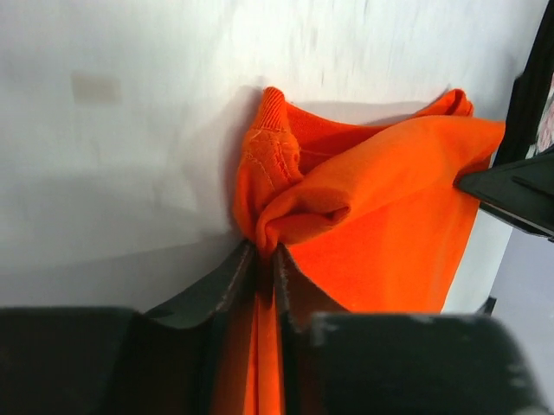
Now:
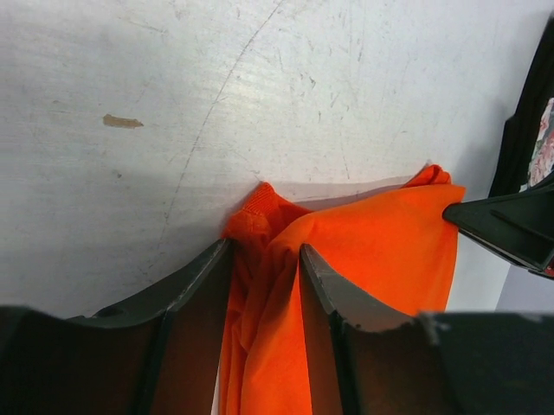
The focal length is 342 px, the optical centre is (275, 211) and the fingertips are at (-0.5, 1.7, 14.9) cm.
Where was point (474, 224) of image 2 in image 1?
[493, 193]
